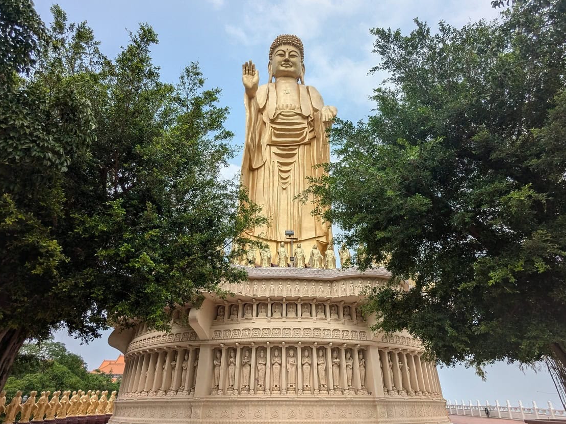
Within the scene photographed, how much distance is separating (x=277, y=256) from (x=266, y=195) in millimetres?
3310

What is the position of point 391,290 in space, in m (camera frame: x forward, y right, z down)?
(8.69, 2.50, 1.81)

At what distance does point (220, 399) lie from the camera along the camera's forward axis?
11.6 metres

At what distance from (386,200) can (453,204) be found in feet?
4.32

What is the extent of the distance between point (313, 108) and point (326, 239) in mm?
7282

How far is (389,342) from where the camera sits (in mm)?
13223

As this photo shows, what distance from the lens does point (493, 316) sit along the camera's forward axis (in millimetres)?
6775

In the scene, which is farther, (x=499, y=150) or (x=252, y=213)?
(x=252, y=213)

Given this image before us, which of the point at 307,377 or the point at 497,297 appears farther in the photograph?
the point at 307,377

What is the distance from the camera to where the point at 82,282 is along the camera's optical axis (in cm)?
606

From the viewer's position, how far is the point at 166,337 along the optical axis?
13531 mm

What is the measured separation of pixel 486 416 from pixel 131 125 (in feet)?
84.6

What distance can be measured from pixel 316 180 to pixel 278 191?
921 cm

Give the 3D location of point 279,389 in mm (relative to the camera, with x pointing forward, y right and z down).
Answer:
(11834, -116, 5561)

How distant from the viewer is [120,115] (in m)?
7.66

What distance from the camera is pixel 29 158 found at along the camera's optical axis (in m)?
5.19

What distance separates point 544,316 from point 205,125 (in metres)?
8.17

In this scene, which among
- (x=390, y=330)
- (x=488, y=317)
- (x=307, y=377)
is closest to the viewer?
(x=488, y=317)

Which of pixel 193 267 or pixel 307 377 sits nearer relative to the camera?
pixel 193 267

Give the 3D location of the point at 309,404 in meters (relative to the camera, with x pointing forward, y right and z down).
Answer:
(11.49, 0.80, 5.87)

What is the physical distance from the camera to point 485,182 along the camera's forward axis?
6.74 m

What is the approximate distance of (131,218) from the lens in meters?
7.28

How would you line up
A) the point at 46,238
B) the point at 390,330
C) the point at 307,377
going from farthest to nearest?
the point at 307,377 > the point at 390,330 > the point at 46,238
